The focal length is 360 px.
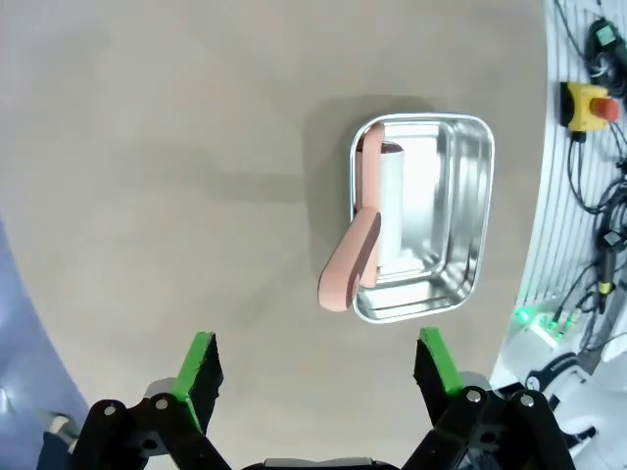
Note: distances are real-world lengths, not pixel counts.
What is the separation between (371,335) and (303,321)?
0.086 m

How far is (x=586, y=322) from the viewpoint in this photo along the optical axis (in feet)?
2.287

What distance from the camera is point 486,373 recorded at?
1.570 ft

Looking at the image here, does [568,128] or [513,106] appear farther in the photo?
[568,128]

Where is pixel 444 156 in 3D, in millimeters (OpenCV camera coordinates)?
(128, -81, 323)

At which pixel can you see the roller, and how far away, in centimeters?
[350, 262], 19.2 centimeters

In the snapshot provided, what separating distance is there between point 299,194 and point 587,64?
1.915 feet

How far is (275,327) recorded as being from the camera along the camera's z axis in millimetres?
374

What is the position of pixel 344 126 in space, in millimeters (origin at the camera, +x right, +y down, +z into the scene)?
(28, -99, 300)

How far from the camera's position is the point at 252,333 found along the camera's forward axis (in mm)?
372

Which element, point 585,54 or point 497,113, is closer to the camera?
point 497,113

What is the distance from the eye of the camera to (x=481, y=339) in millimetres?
441

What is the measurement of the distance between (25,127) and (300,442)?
525mm

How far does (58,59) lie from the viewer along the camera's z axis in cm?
22.7

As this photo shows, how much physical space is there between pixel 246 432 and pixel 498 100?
51.5 centimetres

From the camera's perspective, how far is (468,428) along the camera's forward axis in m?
0.079

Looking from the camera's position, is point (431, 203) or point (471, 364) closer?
point (431, 203)

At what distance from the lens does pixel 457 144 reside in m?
0.311
